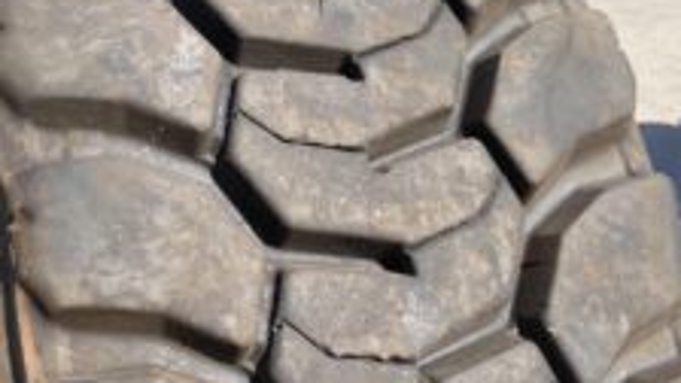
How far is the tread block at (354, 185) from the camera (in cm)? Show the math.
Endpoints: (221, 170), (489, 202)
Real size ≈ 9.4 cm
Apparent size = √((489 − 221)² + (202 − 170)²) = 270 px
Focal length ≈ 980 px
Depth = focal length × real size ÷ apparent size = 980 × 9.4 ÷ 270 = 34.1 cm
